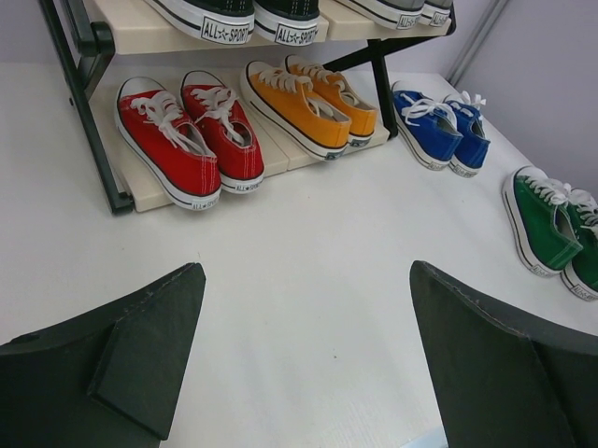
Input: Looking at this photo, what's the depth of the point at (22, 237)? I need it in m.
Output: Around 0.401m.
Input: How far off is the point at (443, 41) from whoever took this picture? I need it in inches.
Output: Around 35.4in.
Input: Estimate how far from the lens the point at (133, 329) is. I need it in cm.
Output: Around 9.0cm.
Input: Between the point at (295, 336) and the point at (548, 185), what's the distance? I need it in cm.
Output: Around 52.5cm.
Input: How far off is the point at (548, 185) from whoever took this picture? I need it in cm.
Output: Around 62.9cm.
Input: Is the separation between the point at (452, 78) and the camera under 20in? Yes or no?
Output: No.
